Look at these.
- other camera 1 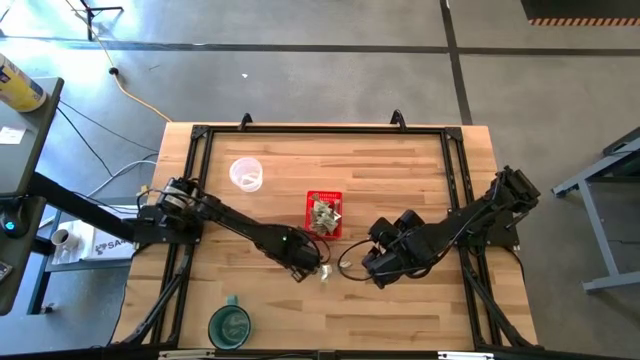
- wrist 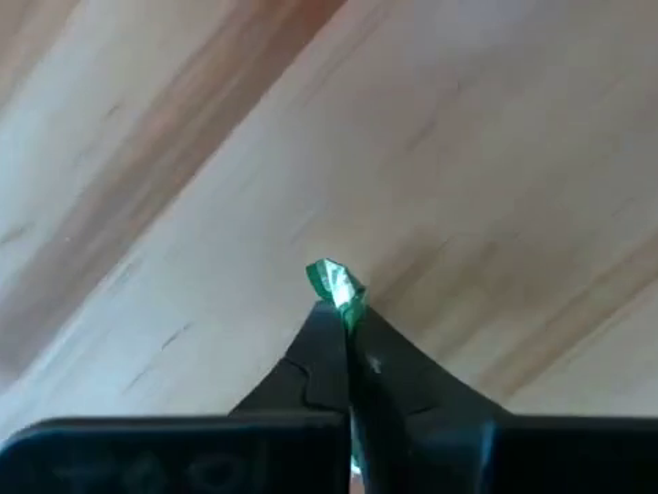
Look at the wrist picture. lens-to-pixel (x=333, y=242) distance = 11.0 cm
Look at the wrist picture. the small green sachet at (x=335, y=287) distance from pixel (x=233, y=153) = 4.1 cm
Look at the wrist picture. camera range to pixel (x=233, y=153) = 10.5 cm
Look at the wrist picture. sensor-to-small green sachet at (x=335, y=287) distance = 10.9 cm
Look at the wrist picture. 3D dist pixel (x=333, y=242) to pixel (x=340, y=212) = 0.8 cm
